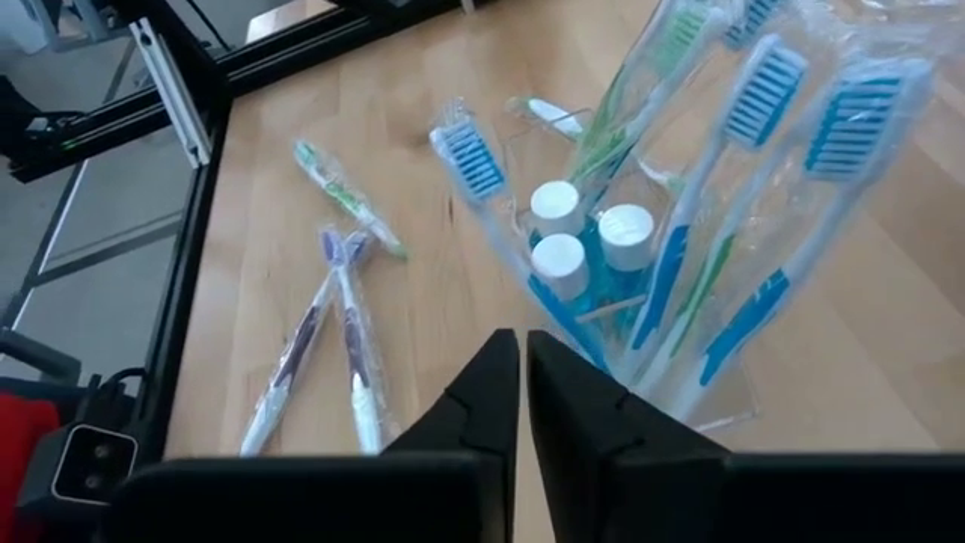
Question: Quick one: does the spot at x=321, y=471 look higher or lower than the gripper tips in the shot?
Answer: lower

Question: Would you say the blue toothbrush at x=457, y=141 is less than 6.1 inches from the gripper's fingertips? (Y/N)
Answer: Y

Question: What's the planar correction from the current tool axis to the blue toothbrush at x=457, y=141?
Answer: 0.7 inches left / 1.5 inches up

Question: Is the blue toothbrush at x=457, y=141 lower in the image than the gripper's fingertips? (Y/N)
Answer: N

